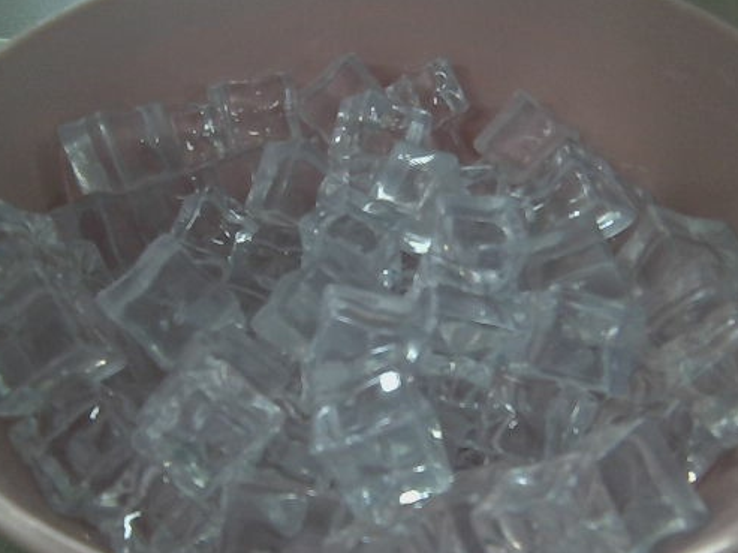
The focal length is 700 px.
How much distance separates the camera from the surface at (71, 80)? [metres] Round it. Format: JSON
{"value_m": 0.19}
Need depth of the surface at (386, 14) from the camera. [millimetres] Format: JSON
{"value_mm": 219}
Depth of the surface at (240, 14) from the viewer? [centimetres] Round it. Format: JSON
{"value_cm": 21}
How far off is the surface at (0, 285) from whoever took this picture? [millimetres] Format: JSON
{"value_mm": 143}
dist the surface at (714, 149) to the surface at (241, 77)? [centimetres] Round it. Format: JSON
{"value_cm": 14}
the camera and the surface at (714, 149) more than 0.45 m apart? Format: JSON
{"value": false}
